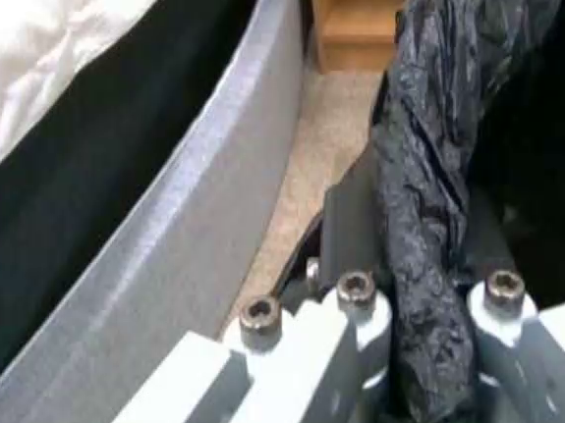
Where along the depth axis is the spot at pixel 473,47, counting from the camera? Measure in cm. Format: JSON
=> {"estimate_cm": 11.8}
Where along the depth axis is the spot at pixel 4,156, counting from the camera? Measure in cm. Format: JSON
=> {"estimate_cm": 38.8}
Where along the depth axis is the spot at pixel 90,317, counting from the camera? Measure in cm. Format: JSON
=> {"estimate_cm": 47.2}
Where along the depth axis is the spot at pixel 254,150, counting from the camera? Measure in cm. Format: JSON
=> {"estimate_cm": 68.5}
